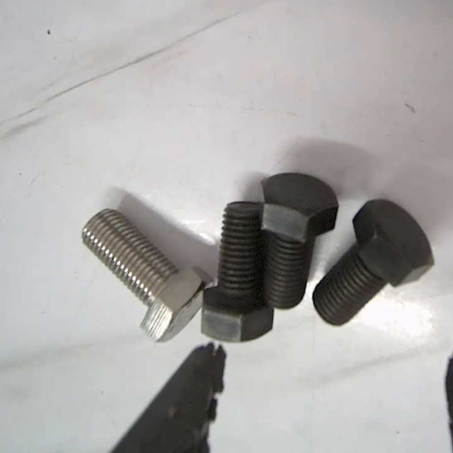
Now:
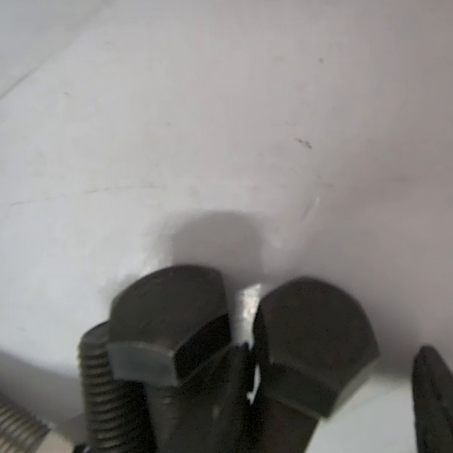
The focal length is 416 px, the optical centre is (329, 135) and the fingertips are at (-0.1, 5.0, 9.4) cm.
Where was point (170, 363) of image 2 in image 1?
[304, 225]
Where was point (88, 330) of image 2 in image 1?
[229, 202]
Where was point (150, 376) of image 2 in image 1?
[287, 232]
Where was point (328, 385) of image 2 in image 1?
[404, 266]
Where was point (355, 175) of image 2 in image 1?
[440, 137]
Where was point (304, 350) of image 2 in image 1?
[391, 238]
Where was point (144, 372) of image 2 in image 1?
[283, 228]
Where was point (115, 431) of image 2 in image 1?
[239, 271]
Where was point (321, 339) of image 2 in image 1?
[407, 237]
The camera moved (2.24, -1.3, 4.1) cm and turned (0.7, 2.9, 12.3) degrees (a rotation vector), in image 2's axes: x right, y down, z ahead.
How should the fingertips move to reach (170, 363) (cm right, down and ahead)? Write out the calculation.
Same point in image 1: (304, 225)
Lens distortion: small
Corrected for the turn = (304, 225) rotated by (-0.7, -2.9, -12.3) degrees = (303, 236)
Parallax in x = 303 - 170 = 133 px
Pixels from centre = 303 - 329 = -26 px
Depth = (focal length * move right - pixels from centre * move ahead) / parallax = (416 * 2.24 - (-26) * 4.1) / 133 = (931.84 - (-106.6)) / 133 = 1038.44 / 133 = 7.8 cm
Right of the camera: about -3.0 cm
Down from the camera: about 4.0 cm
Offset = (right, down, depth) - fingertips = (-3.0, 4.0, 7.8) - (-0.1, 5.0, 9.4) = (-2.9, -1.0, -1.6) cm
Between the fingers? maybe
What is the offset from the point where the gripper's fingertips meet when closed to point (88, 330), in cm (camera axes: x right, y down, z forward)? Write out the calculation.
Same point in image 1: (229, 202)
Lens distortion: small
Corrected for the turn = (229, 202) rotated by (-0.7, -2.9, -12.3) degrees = (224, 230)
Parallax in x = 224 - 88 = 136 px
Pixels from centre = 224 - 329 = -105 px
Depth = (focal length * move right - pixels from centre * move ahead) / parallax = (416 * 2.24 - (-105) * 4.1) / 136 = (931.84 - (-430.5)) / 136 = 1362.34 / 136 = 10.0 cm
Right of the camera: about -5.8 cm
Down from the camera: about 4.4 cm
Offset = (right, down, depth) - fingertips = (-5.8, 4.4, 10.0) - (-0.1, 5.0, 9.4) = (-5.7, -0.6, 0.6) cm
Between the fingers? no
